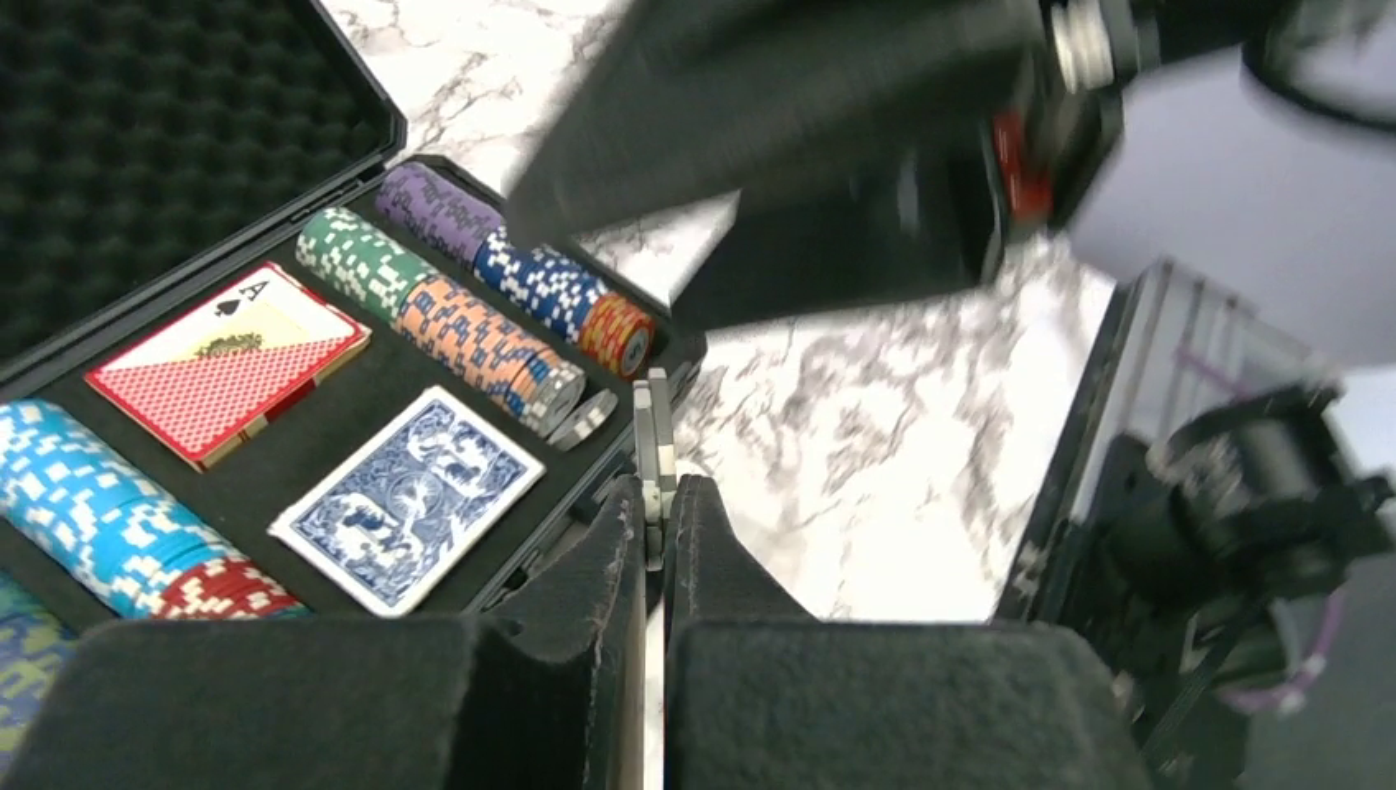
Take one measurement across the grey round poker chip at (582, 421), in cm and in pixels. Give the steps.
Actual size ≈ 3.7 cm
Endpoints: (558, 446), (613, 392)
Apparent size = √((613 - 558)² + (446 - 392)²) = 77 px
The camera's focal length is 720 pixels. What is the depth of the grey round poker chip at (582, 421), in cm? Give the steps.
Depth = focal length · actual size / apparent size = 720 · 3.7 / 77 = 34.6 cm
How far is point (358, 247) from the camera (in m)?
0.348
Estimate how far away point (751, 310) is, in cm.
18.8
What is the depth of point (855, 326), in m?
0.492
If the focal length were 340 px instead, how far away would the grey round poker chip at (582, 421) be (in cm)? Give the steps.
Depth = focal length · actual size / apparent size = 340 · 3.7 / 77 = 16.3 cm
